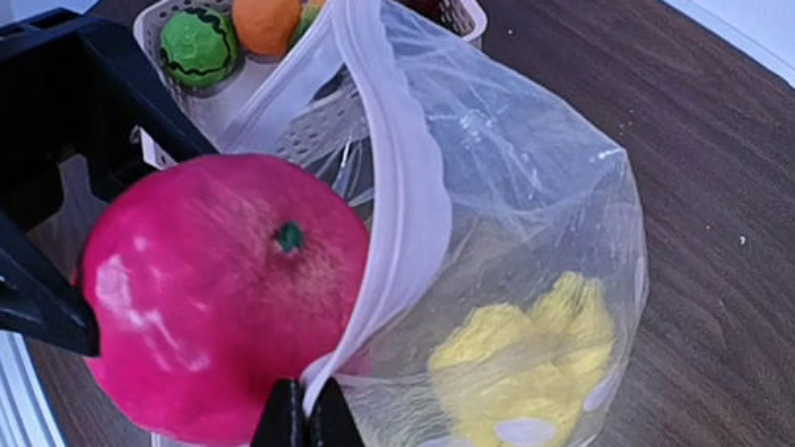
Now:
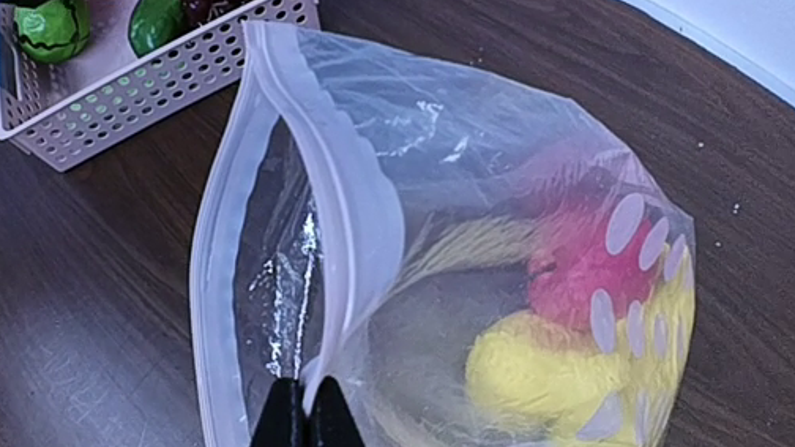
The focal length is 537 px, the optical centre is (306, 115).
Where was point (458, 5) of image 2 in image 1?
[610, 62]
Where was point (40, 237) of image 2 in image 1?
hidden
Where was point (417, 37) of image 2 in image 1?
[570, 94]
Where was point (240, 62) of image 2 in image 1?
hidden
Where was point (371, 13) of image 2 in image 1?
[526, 64]
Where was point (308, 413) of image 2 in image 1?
on the gripper
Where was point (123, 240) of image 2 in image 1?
hidden
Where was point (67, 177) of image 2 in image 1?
hidden
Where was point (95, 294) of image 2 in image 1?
hidden
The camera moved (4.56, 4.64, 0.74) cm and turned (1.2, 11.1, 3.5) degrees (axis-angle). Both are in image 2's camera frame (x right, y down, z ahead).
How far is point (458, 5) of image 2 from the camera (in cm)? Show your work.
Same point in image 1: (610, 62)
Lens distortion: too large to triangulate
Estimated depth ≈ 46.0 cm
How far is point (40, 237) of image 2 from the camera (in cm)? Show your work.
Same point in image 1: hidden, so can't triangulate
Estimated depth ≈ 41.6 cm
